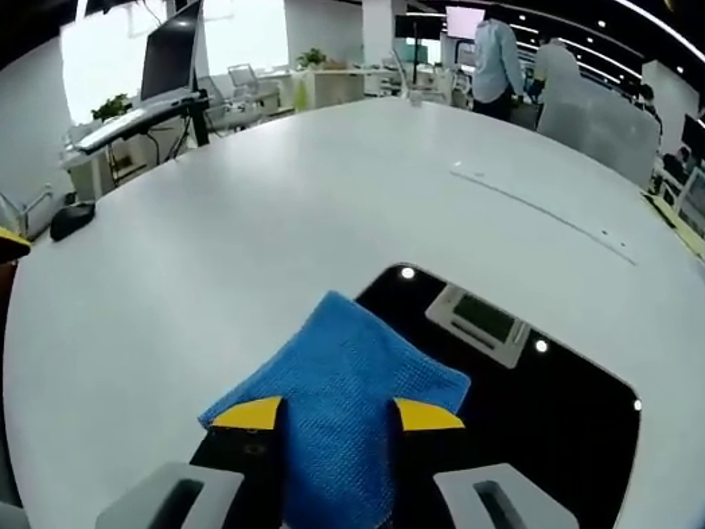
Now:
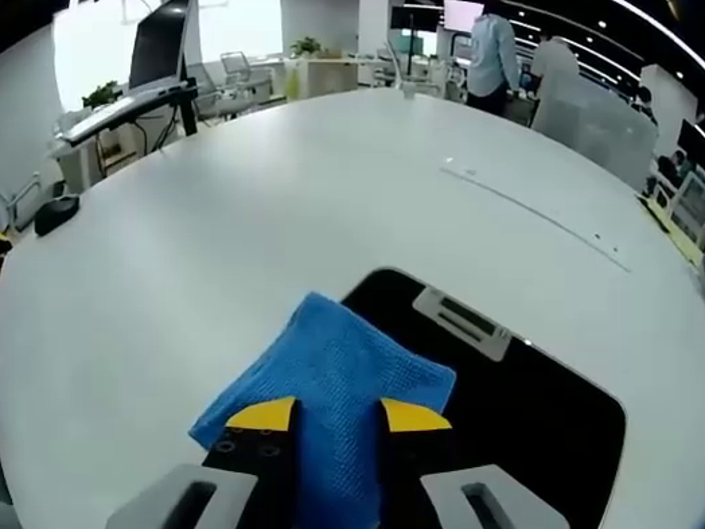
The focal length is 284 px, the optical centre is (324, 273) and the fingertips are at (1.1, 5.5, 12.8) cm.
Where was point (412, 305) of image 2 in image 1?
[425, 314]
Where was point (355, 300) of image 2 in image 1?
[372, 297]
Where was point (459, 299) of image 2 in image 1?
[477, 295]
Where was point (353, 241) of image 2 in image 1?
[367, 241]
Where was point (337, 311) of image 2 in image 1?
[354, 312]
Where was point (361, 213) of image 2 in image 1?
[373, 215]
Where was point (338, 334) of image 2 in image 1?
[354, 335]
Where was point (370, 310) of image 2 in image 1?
[387, 307]
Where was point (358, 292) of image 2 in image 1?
[374, 289]
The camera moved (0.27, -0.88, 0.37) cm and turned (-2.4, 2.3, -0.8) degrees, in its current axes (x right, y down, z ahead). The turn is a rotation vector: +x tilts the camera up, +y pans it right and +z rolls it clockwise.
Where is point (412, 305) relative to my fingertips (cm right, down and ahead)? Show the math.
Match in image 1: (425, 314)
Lens distortion: small
With the camera's turn undone = (425, 314) rotated by (2.4, -2.3, 0.8) degrees = (411, 303)
Parallax in y = 303 − 305 = -2 px, too small to triangulate
Estimated depth ≈ 17.7 cm
Right of the camera ≈ 5.7 cm
Down from the camera ≈ 2.1 cm
Offset = (right, down, depth) − fingertips = (5.7, 2.1, 17.7) − (1.1, 5.5, 12.8) = (4.6, -3.4, 4.9) cm
Would closing now pinch that exact spot? no
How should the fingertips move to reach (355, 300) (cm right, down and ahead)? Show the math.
Match in image 1: (372, 297)
Lens distortion: small
With the camera's turn undone = (372, 297) rotated by (2.4, -2.3, 0.8) degrees = (360, 286)
Parallax in y = 286 − 300 = -14 px
Pixels from centre = 286 − 273 = 13 px
Depth = (focal length × move down − pixels from centre × move ahead) ÷ parallax = (284 × (-0.88) − 13 × 0.37) ÷ (-14) = (-249.92 − 4.81) ÷ (-14) = -254.73 ÷ (-14) = 18.2 cm
Right of the camera = (x − centre x) × depth ÷ focal length = (355 − 324) × 18.2 ÷ 284 = 2.0 cm
Down from the camera = (y − centre y) × depth ÷ focal length = (300 − 273) × 18.2 ÷ 284 = 1.7 cm
Offset = (right, down, depth) − fingertips = (2.0, 1.7, 18.2) − (1.1, 5.5, 12.8) = (0.9, -3.8, 5.4) cm
Would closing now pinch that exact spot? no
